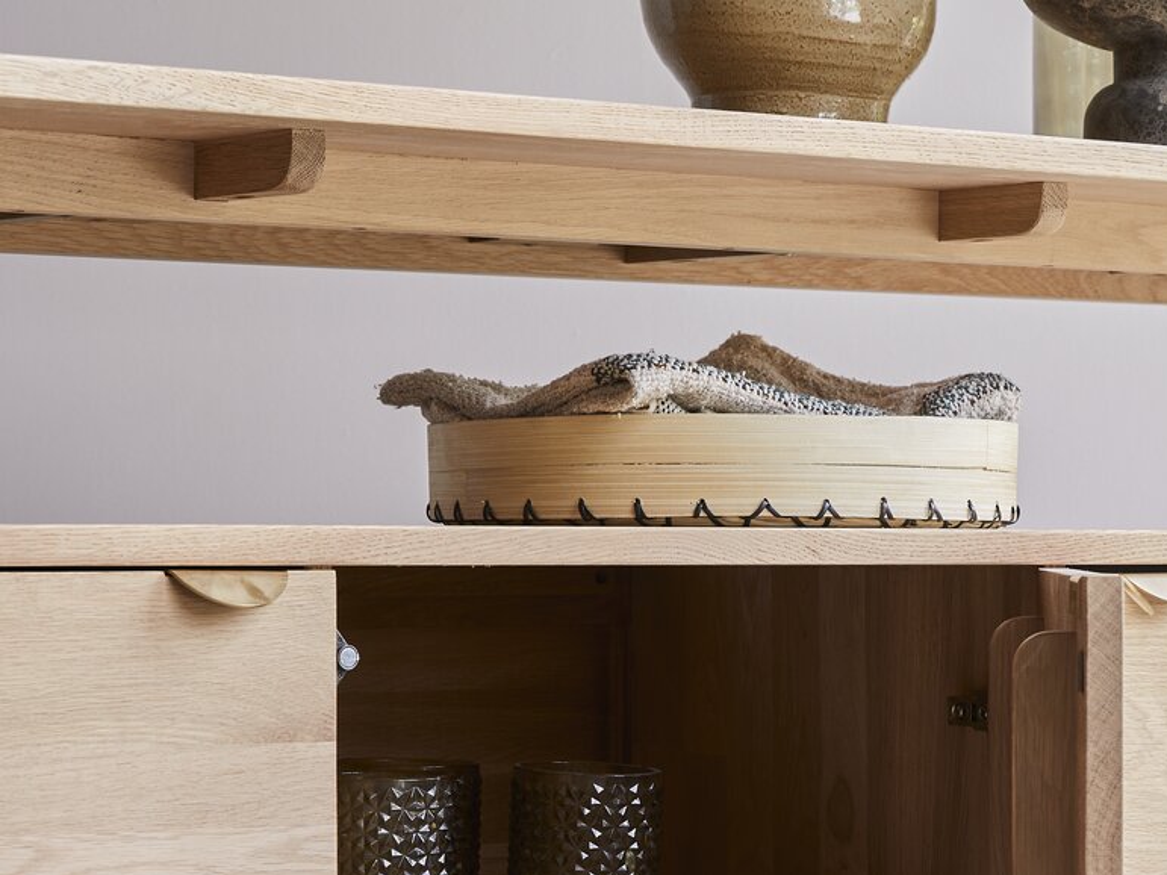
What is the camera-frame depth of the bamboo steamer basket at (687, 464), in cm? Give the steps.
Edge pixels: (427, 471), (1017, 471)
Real size across the line of sight ≈ 32.9 cm
Apparent size = 1017 - 427 = 590 px
Focal length ≈ 5420 px
Depth = focal length * real size / apparent size = 5420 * 32.9 / 590 = 302.2 cm
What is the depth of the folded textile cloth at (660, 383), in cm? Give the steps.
Edge pixels: (377, 387), (1015, 383)
Real size across the line of sight ≈ 36.5 cm
Apparent size = sqrt((1015 - 377)^2 + (387 - 383)^2) = 638 px
Depth = focal length * real size / apparent size = 5420 * 36.5 / 638 = 310.1 cm
